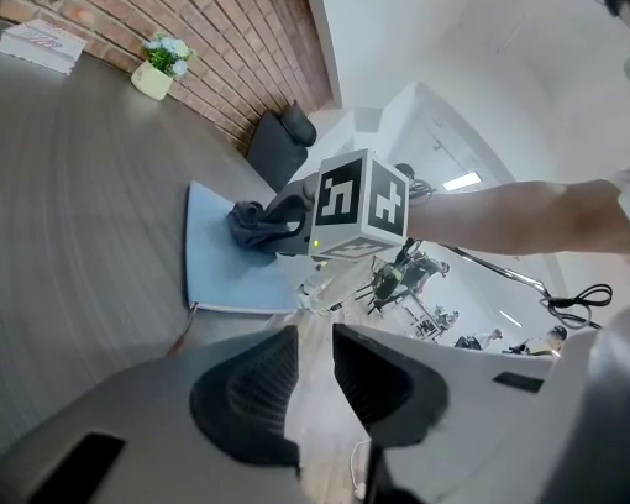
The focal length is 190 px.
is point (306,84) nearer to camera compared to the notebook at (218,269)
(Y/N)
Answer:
N
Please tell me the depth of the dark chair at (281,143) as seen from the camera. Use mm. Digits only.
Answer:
973
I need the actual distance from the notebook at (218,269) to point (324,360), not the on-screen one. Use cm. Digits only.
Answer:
159.7
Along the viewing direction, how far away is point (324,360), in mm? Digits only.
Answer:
1487
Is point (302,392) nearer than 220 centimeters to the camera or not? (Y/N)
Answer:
Y
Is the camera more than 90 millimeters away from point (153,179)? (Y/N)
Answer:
Y
